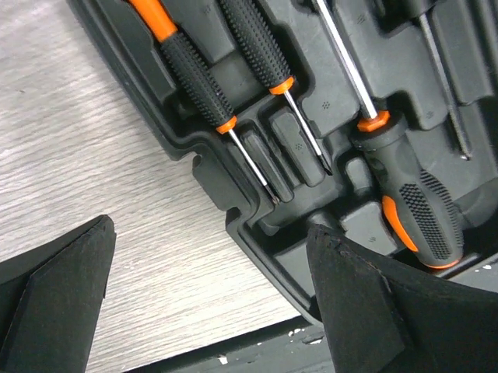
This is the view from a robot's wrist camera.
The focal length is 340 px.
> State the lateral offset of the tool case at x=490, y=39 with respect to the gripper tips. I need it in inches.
Right: 4.6 in
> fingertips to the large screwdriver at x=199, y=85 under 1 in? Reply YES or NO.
NO
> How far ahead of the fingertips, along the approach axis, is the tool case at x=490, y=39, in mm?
Approximately 55 mm
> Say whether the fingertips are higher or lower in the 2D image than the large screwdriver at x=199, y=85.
Lower
